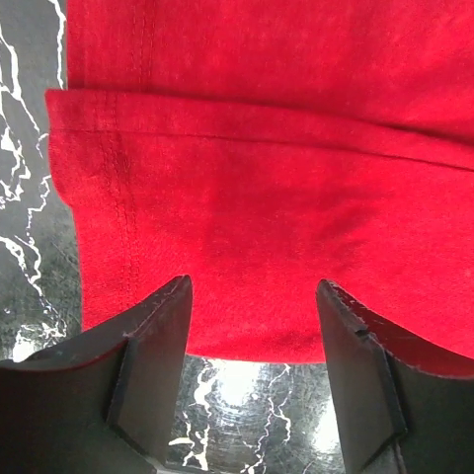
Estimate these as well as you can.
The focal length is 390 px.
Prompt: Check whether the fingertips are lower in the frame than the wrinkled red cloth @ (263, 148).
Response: Yes.

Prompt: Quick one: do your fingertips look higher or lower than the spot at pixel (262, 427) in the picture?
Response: The fingertips are higher in the picture.

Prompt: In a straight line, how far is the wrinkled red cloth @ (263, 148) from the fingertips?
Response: Looks like 5.6 cm.

